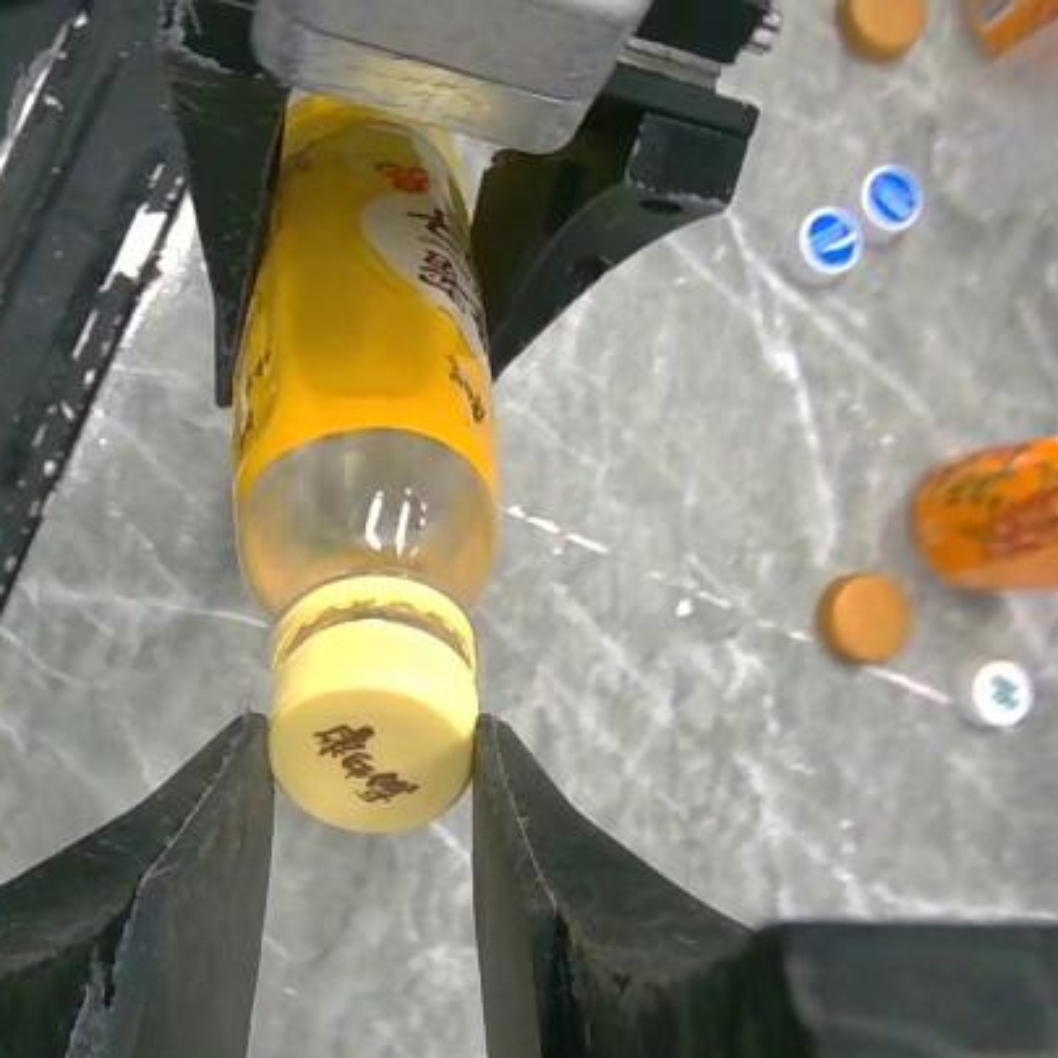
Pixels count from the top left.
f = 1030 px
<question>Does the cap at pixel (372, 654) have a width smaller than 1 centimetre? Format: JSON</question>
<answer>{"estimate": false}</answer>
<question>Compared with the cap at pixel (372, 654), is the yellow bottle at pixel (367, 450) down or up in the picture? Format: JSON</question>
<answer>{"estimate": "up"}</answer>
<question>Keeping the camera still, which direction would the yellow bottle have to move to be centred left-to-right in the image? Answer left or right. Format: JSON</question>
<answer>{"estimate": "right"}</answer>
